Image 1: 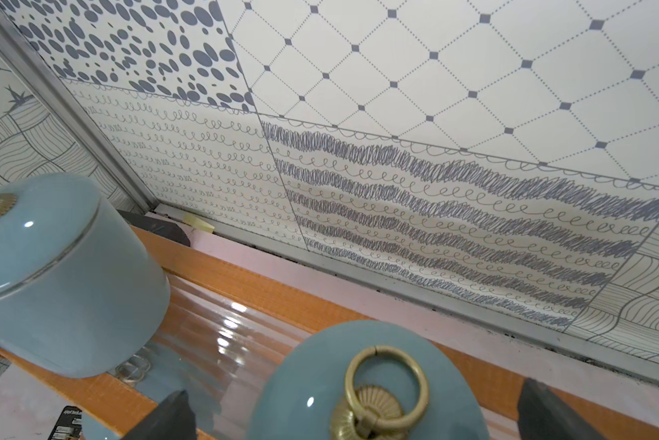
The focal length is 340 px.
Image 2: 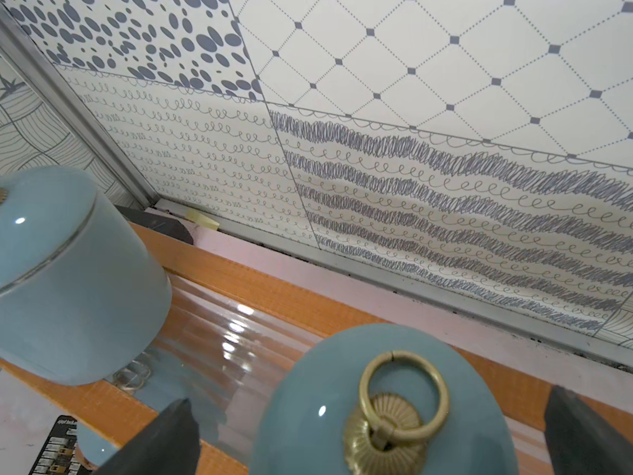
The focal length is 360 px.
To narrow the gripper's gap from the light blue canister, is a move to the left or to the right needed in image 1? Left.
